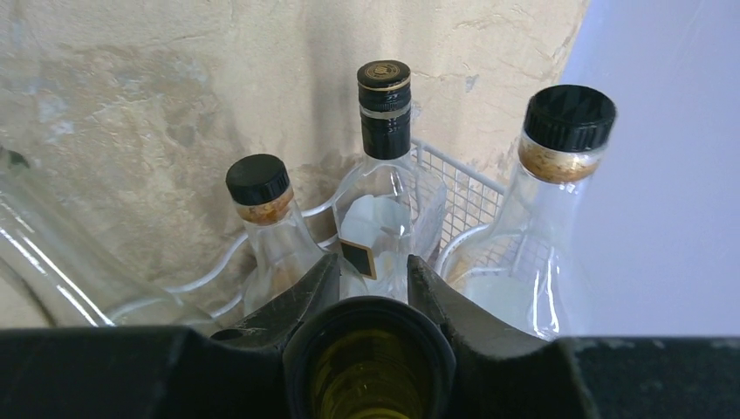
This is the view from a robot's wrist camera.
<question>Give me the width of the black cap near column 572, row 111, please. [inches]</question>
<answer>1.1 in</answer>
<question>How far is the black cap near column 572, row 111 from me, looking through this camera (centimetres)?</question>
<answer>12.7 cm</answer>
